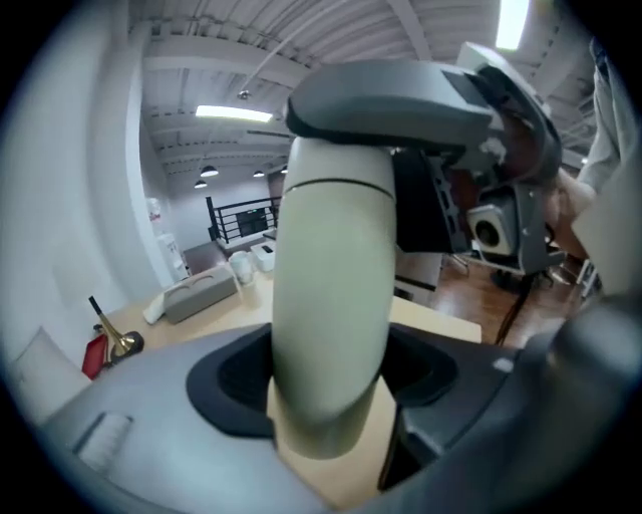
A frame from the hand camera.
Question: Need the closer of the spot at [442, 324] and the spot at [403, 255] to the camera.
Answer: Between the spot at [442, 324] and the spot at [403, 255], the one more in the foreground is the spot at [442, 324].

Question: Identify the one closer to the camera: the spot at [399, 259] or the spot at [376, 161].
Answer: Between the spot at [399, 259] and the spot at [376, 161], the one that comes first in depth is the spot at [376, 161].

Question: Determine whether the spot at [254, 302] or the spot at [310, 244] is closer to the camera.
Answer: In the depth comparison of the spot at [254, 302] and the spot at [310, 244], the closer one is the spot at [310, 244].

